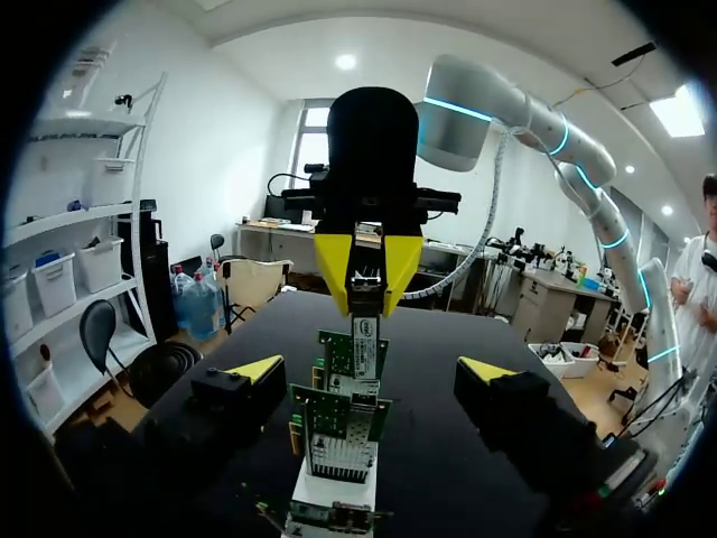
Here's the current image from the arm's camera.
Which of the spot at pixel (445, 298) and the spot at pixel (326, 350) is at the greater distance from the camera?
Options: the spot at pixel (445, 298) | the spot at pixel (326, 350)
the spot at pixel (445, 298)
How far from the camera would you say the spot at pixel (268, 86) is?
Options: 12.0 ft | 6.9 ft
6.9 ft
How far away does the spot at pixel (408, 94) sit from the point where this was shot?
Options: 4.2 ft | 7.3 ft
7.3 ft
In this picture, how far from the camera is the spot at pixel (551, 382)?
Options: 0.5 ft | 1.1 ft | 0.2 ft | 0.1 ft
1.1 ft
